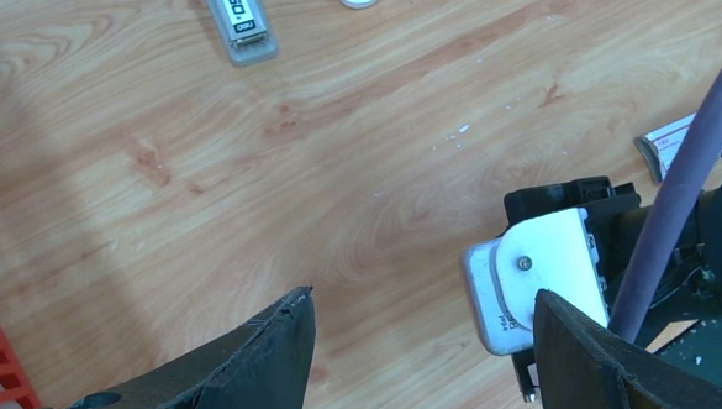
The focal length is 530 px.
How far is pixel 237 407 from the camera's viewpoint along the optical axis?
8.8 centimetres

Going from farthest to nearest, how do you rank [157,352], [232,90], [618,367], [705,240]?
[232,90], [157,352], [705,240], [618,367]

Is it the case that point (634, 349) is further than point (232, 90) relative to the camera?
No

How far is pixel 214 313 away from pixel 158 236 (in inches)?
2.35

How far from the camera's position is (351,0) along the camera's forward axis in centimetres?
38.2

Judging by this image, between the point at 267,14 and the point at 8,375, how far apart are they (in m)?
0.27

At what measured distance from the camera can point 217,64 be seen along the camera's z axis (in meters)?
0.38

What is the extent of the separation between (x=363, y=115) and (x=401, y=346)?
160mm

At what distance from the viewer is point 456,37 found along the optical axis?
0.39 m

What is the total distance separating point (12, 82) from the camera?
364 mm

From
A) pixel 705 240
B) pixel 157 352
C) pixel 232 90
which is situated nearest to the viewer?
pixel 705 240

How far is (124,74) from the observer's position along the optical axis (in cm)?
37.0

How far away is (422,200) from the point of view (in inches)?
14.57

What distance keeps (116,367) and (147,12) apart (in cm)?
22.9

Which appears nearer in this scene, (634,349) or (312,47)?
(634,349)

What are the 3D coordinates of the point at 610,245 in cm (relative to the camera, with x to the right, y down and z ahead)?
(11.3, 1.8, 22.9)

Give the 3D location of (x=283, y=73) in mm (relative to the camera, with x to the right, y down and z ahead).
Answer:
(-51, -89, 379)

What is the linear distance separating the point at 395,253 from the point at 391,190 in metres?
0.04

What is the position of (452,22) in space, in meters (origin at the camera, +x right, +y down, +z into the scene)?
(0.068, -0.134, 0.396)

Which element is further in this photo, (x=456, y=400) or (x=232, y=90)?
(x=232, y=90)

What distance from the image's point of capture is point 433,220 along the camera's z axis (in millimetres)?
368

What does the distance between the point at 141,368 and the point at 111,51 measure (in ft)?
0.67

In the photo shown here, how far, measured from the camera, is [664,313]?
0.22 m
